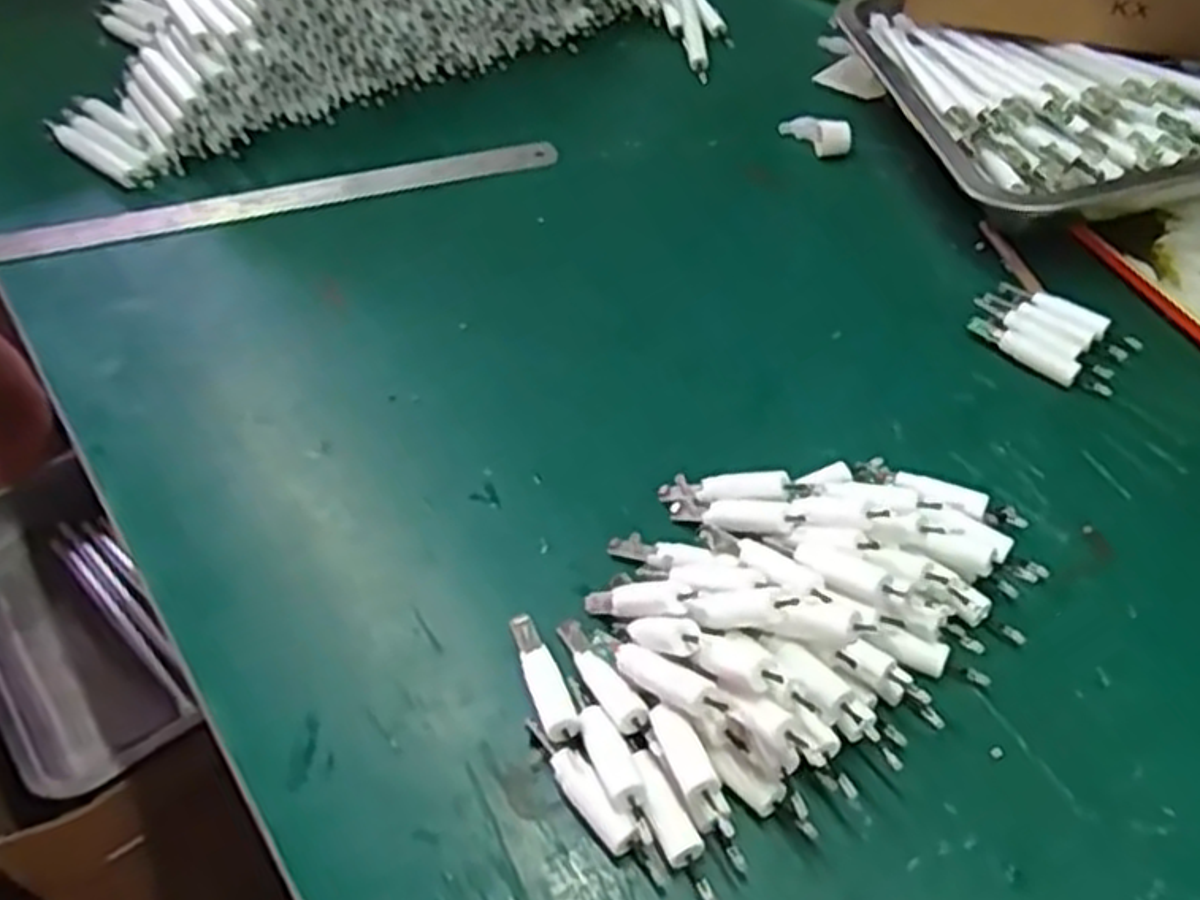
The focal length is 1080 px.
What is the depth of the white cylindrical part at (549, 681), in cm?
40.7
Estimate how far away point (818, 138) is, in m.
0.679
